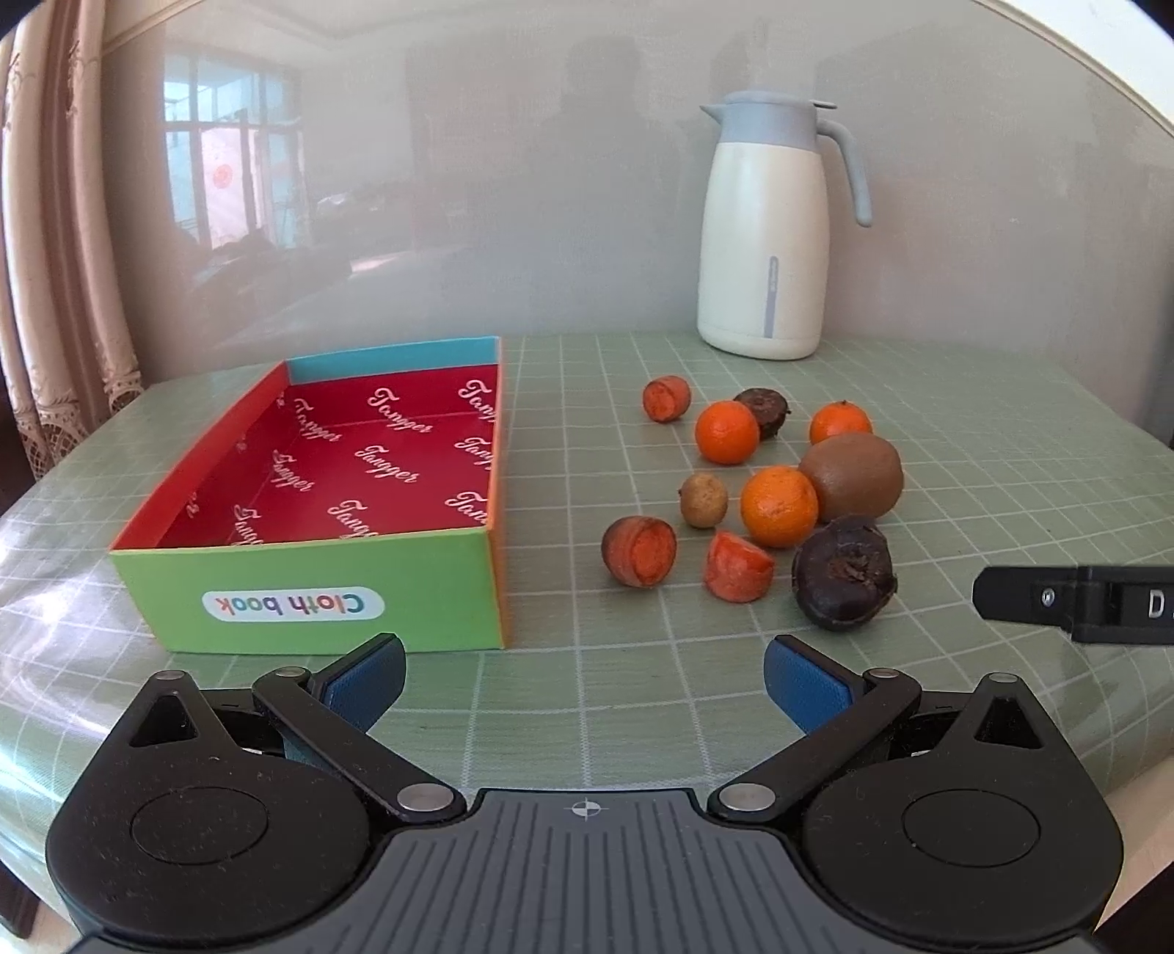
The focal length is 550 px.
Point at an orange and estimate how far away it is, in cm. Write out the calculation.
Location: (780, 505)
Edges: (779, 466), (779, 547)
Size in pixels = 547 - 466 = 81 px
True size ≈ 3.7 cm
Distance from the camera = focal length × true size / size in pixels = 550 × 3.7 / 81 = 25.1 cm
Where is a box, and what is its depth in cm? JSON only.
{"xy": [336, 511], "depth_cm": 27.7}
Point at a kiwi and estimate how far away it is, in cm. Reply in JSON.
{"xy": [858, 475], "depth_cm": 24.6}
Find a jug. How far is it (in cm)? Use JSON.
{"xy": [764, 227], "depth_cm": 41.9}
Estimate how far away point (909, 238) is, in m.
0.52
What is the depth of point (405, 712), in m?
0.17
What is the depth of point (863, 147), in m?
0.47
